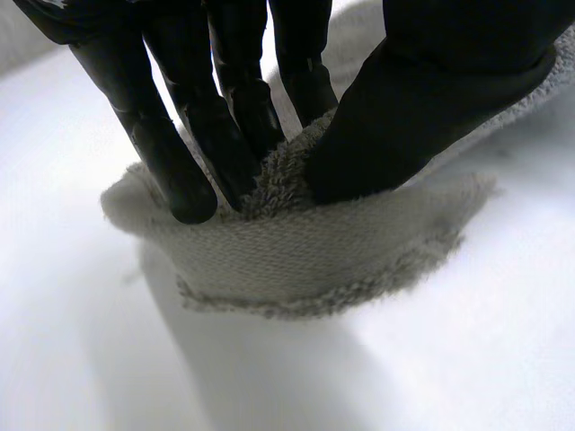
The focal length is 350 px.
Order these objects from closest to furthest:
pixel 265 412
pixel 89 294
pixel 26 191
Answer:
1. pixel 265 412
2. pixel 89 294
3. pixel 26 191

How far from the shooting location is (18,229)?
332 mm

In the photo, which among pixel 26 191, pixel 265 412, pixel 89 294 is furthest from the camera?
pixel 26 191

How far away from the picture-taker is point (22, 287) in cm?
28.3

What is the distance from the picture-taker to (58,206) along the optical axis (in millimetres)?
338

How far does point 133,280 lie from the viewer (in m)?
0.258

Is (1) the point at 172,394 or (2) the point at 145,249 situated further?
(2) the point at 145,249

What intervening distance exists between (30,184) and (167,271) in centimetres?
24.0

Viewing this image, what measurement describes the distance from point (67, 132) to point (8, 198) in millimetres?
110

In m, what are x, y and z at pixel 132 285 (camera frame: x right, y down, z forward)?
(-0.113, 0.049, 0.256)

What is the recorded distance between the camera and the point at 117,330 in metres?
0.235

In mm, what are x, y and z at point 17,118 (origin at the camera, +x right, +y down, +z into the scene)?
(-378, -139, 488)

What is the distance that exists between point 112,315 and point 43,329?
5.6 centimetres

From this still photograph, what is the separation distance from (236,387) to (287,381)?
29 millimetres

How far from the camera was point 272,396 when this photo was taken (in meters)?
0.188

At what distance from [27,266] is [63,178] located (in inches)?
4.36

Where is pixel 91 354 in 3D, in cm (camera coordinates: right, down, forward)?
(-12.9, 8.9, 22.9)

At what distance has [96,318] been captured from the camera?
0.245 m

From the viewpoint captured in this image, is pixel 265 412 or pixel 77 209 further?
pixel 77 209

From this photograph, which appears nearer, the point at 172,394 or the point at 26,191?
the point at 172,394

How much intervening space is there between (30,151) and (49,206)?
0.135m

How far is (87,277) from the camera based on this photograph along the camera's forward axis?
0.272m

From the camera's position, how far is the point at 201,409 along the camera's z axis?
0.192m
